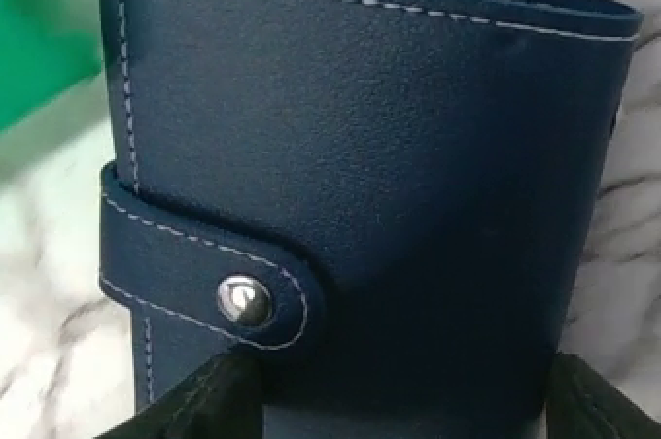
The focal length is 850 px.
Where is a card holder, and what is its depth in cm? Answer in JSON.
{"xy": [382, 168], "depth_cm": 12.2}
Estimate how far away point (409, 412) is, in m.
0.14
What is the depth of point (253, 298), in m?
0.13
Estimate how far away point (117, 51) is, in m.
0.12
